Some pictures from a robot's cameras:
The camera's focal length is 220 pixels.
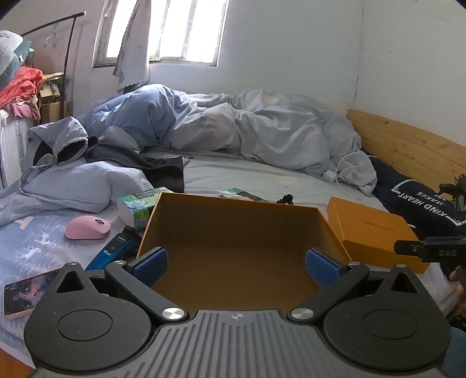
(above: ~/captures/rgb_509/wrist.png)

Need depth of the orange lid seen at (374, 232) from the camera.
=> 43.2 cm
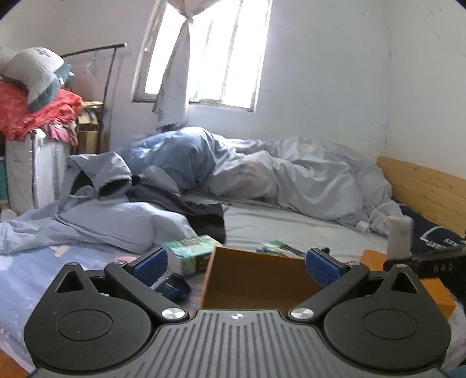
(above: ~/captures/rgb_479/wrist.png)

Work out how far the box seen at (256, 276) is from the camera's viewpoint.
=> 34.5 cm
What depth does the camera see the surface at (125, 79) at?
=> 117.2 cm
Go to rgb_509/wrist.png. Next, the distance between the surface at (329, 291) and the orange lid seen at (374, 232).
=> 46.0 cm
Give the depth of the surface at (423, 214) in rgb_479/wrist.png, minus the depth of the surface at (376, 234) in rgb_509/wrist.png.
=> 42.9 cm
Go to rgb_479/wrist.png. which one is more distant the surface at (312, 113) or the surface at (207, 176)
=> the surface at (312, 113)
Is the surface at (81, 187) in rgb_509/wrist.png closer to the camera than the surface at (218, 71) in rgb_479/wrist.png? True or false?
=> true
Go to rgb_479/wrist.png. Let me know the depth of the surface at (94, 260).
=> 36.9 cm
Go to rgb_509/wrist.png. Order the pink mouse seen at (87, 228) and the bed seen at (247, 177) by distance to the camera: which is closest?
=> the pink mouse
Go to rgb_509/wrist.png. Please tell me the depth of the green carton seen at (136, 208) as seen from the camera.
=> 36.8 cm
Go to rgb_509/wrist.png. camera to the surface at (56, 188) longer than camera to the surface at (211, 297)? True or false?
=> true
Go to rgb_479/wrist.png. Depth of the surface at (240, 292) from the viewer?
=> 35.9 cm
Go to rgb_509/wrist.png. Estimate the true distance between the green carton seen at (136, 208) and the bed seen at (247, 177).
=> 43.0 cm
